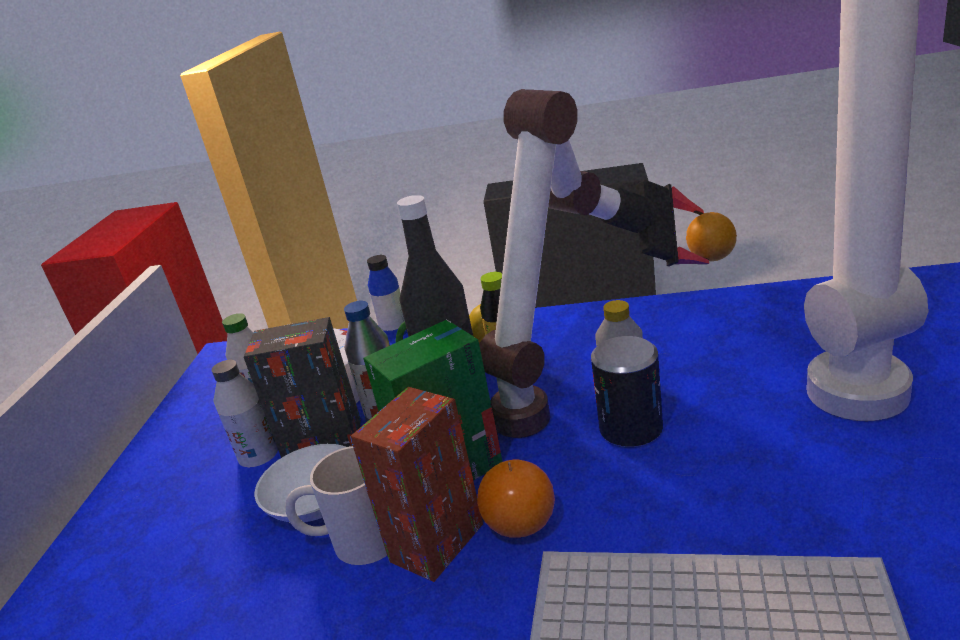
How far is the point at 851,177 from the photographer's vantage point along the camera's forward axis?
74.5 centimetres

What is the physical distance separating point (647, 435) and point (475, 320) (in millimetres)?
327

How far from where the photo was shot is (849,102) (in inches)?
28.26

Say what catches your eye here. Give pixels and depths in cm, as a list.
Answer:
- can [627, 391]: 82.7 cm

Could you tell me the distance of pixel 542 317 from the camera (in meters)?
1.17

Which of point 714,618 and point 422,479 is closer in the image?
point 714,618

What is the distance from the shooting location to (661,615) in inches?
25.47

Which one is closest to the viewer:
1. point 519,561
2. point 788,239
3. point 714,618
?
point 714,618

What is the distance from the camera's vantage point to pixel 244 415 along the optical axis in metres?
0.93

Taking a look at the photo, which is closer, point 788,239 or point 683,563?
point 683,563

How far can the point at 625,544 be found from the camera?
745 mm

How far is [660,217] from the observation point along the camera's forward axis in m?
1.07

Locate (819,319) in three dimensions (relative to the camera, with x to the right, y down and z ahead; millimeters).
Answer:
(374, -1, 836)

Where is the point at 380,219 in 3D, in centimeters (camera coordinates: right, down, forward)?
(-51.4, -51.9, 391.2)

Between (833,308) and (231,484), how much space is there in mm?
729

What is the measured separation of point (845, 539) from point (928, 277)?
0.55m

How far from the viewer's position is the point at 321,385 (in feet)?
2.98

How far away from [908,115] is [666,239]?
38.5cm
